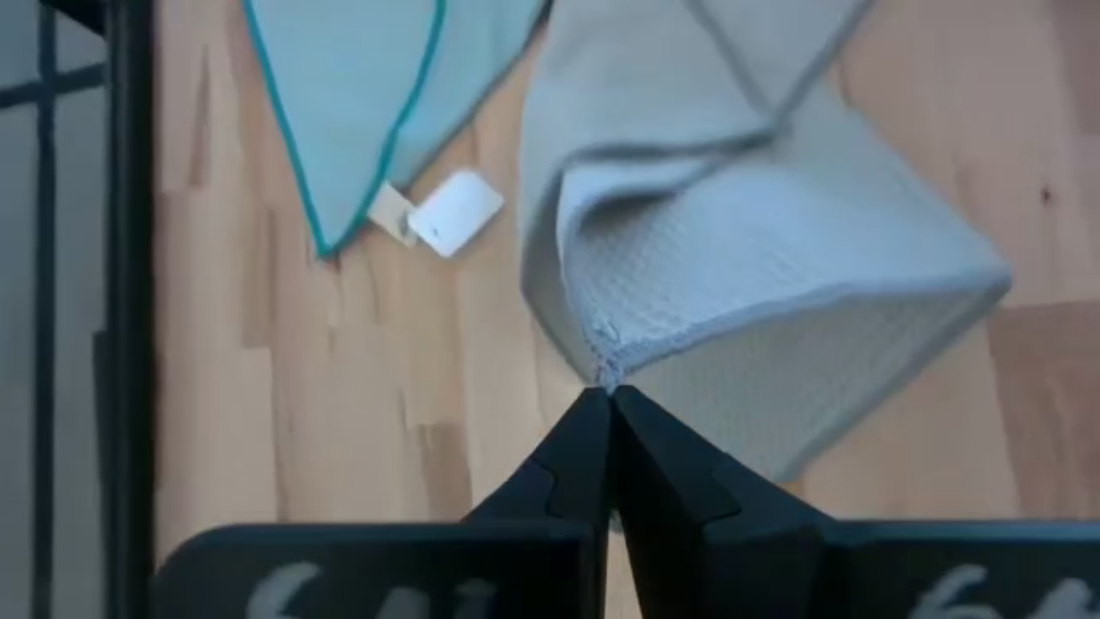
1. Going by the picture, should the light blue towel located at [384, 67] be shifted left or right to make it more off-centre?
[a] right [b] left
b
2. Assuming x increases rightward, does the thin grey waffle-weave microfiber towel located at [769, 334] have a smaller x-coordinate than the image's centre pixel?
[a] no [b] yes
a
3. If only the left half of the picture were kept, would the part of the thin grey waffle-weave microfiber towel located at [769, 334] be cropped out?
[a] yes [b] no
a
